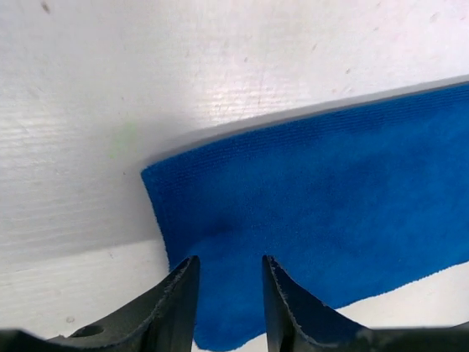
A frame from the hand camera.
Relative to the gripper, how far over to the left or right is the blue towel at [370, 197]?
Probably 7.9 cm to the right.
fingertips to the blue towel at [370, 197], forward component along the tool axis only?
4.8 cm from the fingertips.
